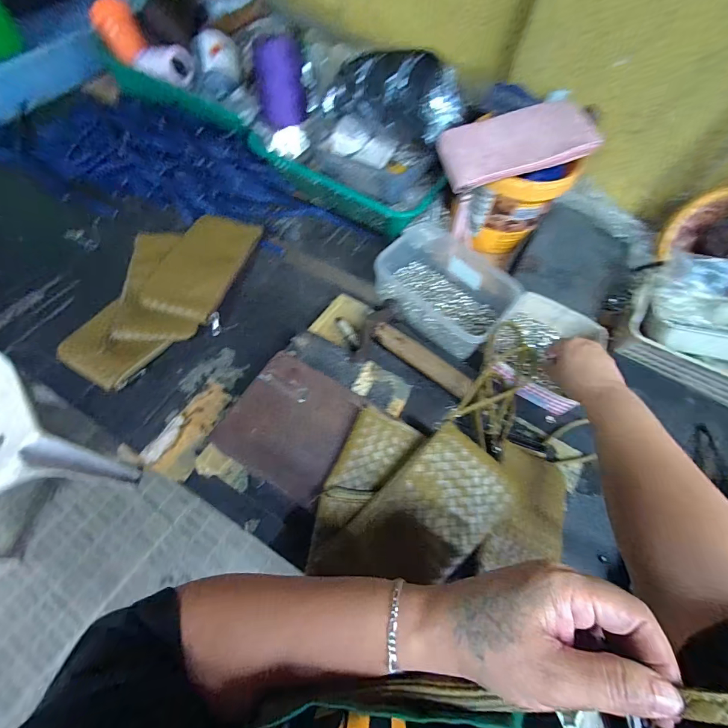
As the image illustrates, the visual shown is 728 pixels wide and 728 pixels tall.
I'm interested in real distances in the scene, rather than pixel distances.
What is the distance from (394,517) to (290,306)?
0.354 meters

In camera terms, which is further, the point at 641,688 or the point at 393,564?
the point at 393,564

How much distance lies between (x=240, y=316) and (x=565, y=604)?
1.638ft

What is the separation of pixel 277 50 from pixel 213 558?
1268 mm

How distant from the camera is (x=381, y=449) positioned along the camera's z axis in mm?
379

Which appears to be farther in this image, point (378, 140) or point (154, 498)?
point (154, 498)

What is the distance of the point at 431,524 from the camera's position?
1.133 ft

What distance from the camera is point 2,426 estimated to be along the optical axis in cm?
87.1

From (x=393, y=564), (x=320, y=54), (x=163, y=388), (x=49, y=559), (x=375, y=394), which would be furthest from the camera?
(x=49, y=559)

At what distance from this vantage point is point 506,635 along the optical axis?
16.7 centimetres

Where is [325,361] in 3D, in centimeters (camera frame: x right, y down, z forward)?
(-4.9, -0.3, 45.5)

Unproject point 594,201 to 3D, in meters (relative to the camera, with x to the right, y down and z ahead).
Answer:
(0.405, -0.285, 0.620)

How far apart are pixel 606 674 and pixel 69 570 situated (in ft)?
4.727

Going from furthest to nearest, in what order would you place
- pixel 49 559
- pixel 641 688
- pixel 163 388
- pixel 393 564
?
pixel 49 559, pixel 163 388, pixel 393 564, pixel 641 688

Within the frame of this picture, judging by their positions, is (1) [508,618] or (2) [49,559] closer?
(1) [508,618]

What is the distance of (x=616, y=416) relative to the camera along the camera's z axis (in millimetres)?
346

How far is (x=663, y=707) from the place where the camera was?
0.149 meters

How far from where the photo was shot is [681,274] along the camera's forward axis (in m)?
0.512

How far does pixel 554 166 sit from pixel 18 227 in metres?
0.834

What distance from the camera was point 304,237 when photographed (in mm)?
615

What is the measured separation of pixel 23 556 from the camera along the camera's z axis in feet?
3.466

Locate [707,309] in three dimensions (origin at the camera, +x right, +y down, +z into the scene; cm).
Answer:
(50.7, -8.0, 52.2)

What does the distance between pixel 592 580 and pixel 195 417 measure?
450mm
